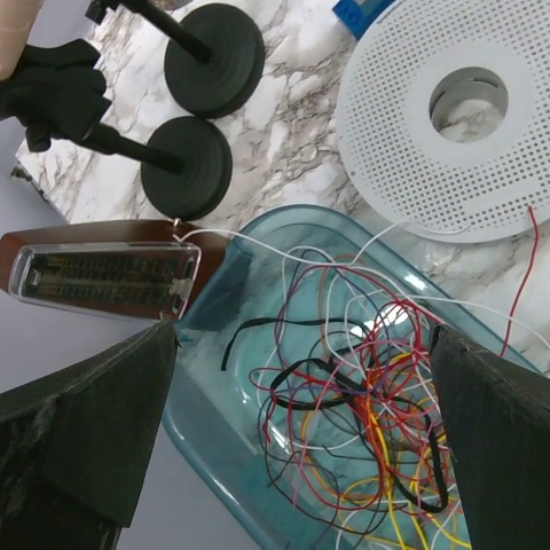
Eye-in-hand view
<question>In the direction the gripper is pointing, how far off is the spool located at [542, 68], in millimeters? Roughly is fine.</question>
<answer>Still 224 mm.</answer>
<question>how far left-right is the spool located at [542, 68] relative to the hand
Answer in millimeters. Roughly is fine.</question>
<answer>158 mm to the right.</answer>
